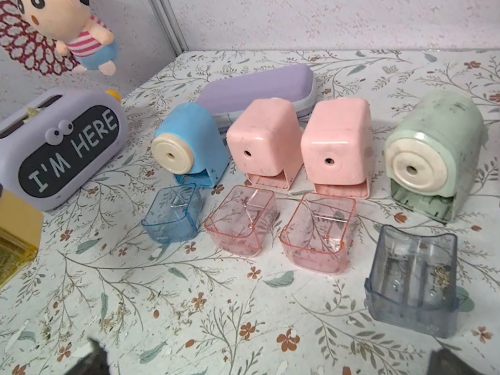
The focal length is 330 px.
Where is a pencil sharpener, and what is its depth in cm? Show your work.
Position in the image: (187, 146)
Endpoints: (166, 118), (221, 177)
Apparent span = sqrt((221 - 166)**2 + (177 - 118)**2) = 81 px
Actual span ~ 8.9 cm
Distance from the camera = focal length * actual span / apparent span = 330 * 8.9 / 81 = 36.3 cm
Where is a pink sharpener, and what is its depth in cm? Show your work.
Position in the image: (336, 139)
Endpoints: (337, 98), (337, 196)
Apparent span = 196 - 98 = 98 px
Actual span ~ 9.1 cm
Distance from the camera = focal length * actual span / apparent span = 330 * 9.1 / 98 = 30.6 cm
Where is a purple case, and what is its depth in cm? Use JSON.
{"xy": [227, 96], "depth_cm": 46.5}
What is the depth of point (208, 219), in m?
0.375
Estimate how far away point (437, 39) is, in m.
0.513
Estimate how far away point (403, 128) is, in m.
0.249
